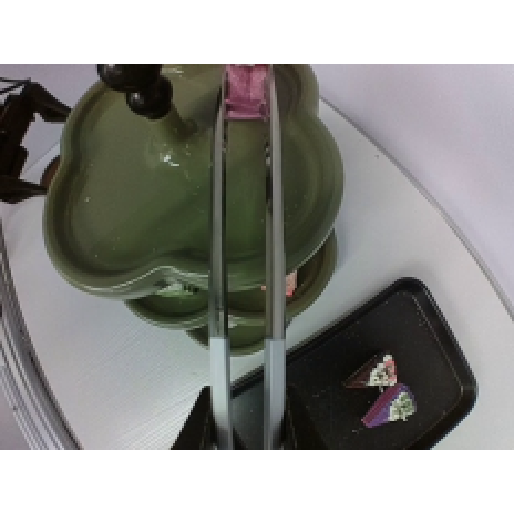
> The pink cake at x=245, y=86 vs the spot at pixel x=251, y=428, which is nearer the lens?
the pink cake at x=245, y=86
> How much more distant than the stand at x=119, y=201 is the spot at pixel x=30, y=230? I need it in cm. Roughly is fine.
28 centimeters
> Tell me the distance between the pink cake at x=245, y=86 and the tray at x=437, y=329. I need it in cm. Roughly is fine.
40 centimeters
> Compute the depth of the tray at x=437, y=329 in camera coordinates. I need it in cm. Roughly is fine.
33 centimeters
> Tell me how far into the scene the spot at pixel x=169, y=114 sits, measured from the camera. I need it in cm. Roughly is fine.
12 centimeters
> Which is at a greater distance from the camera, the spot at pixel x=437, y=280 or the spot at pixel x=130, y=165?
the spot at pixel x=437, y=280
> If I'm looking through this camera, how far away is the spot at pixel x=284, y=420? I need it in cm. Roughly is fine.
7 centimeters
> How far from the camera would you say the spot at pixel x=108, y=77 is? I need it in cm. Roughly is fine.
9 centimeters
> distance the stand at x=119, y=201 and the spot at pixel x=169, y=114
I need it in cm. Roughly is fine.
6 centimeters
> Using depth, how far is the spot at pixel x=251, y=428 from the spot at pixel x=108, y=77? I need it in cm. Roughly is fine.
39 centimeters
